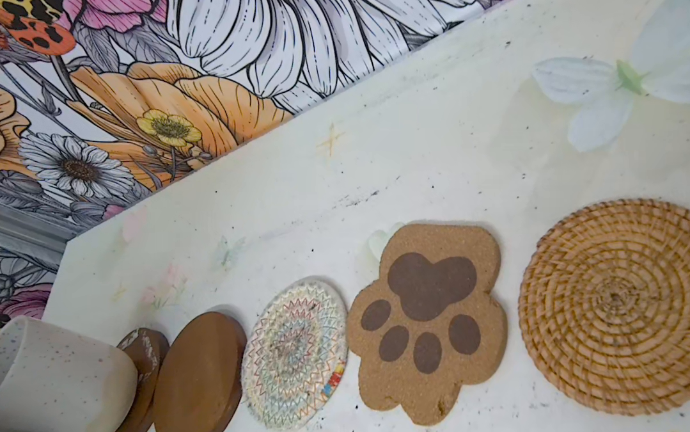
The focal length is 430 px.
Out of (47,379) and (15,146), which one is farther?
(15,146)

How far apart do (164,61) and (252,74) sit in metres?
0.081

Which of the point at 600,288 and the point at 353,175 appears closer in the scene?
the point at 600,288

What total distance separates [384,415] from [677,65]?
26.4 cm

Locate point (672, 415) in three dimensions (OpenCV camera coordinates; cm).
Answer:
(14.8, 8.4, 16.2)

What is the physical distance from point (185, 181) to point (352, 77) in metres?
0.244

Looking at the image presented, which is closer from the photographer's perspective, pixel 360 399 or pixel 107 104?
pixel 360 399

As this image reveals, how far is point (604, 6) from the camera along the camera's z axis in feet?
0.924

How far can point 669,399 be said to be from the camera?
0.162m

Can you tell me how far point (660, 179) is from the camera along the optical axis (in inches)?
8.23

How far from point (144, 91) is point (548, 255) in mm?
452

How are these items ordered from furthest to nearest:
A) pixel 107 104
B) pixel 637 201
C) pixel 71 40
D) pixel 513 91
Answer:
pixel 107 104 → pixel 71 40 → pixel 513 91 → pixel 637 201

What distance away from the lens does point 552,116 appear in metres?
0.272

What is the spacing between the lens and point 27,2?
448 millimetres

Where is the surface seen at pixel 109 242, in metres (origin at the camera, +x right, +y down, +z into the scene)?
(-0.304, 0.039, 0.645)

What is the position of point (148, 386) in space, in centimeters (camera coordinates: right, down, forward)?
(-17.5, 14.9, 42.1)

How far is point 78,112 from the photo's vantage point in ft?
1.825

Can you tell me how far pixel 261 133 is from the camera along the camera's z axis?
549mm

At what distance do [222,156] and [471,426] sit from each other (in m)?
0.466

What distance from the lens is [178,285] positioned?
0.487m

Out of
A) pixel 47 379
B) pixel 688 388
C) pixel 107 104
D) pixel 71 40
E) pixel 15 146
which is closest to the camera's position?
pixel 688 388

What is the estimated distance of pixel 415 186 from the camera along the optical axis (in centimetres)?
32.6

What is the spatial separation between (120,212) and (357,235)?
20.16 inches
